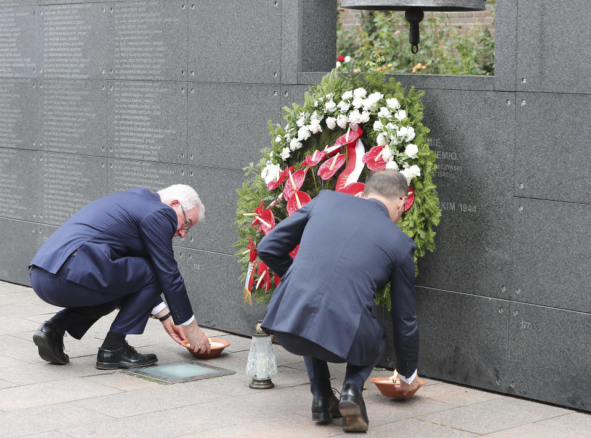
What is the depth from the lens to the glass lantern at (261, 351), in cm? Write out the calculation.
Opposite edges: (260, 321), (259, 389)
Actual size across the view ≈ 37.8 cm
Apparent size = √((260 − 259)² + (389 − 321)²) = 68 px
Focal length ≈ 910 px
Distance = focal length × actual size / apparent size = 910 × 37.8 / 68 = 505.9 cm
